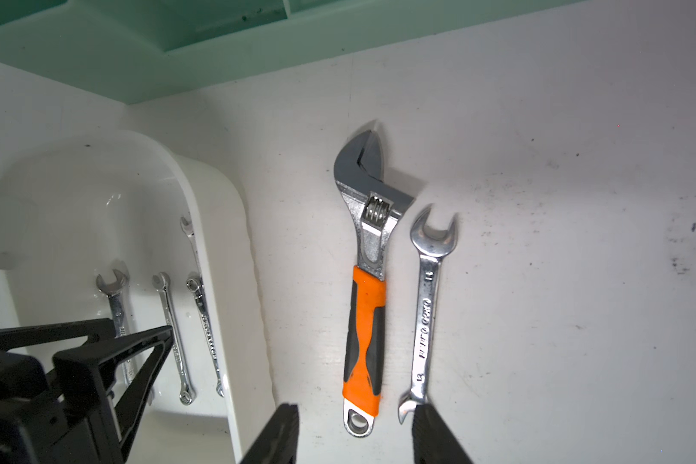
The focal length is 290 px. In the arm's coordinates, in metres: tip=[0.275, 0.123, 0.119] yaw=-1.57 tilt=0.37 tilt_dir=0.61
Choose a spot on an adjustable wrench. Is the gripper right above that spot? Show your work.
Adjustable wrench: pixel (377, 204)
Spot straight below the gripper: (383, 310)
Offset right in the picture ≈ -0.004 m
Offset up in the picture ≈ 0.065 m
Picture right, in the arm's axes = (cos(yaw), sin(yaw)) = (cos(-1.57), sin(-1.57)) = (0.001, -1.000)
Picture up, in the arm's axes = (-sin(yaw), cos(yaw)) = (1.000, 0.001)
Move = offset right · picture right + offset up · picture up = -0.004 · (0.001, -1.000) + 0.065 · (1.000, 0.001) = (0.065, 0.004) m
Goal = tip + move = (0.275, 0.123) + (0.065, 0.004) = (0.340, 0.127) m
Distance to move = √(0.065² + 0.004²) = 0.065 m
Lined up (within 0.02 m)? 0.065 ≥ 0.02, so no
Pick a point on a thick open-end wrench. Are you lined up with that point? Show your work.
Thick open-end wrench: pixel (194, 284)
Spot straight below the gripper: (383, 310)
Offset right in the picture ≈ -0.152 m
Offset up in the picture ≈ 0.006 m
Picture right, in the arm's axes = (cos(yaw), sin(yaw)) = (cos(-1.57), sin(-1.57)) = (0.001, -1.000)
Picture up, in the arm's axes = (-sin(yaw), cos(yaw)) = (1.000, 0.001)
Move = offset right · picture right + offset up · picture up = -0.152 · (0.001, -1.000) + 0.006 · (1.000, 0.001) = (0.006, 0.152) m
Goal = tip + move = (0.275, 0.123) + (0.006, 0.152) = (0.281, 0.275) m
Distance to move = √(0.006² + 0.152²) = 0.152 m
Lined up (within 0.02 m)? 0.152 ≥ 0.02, so no
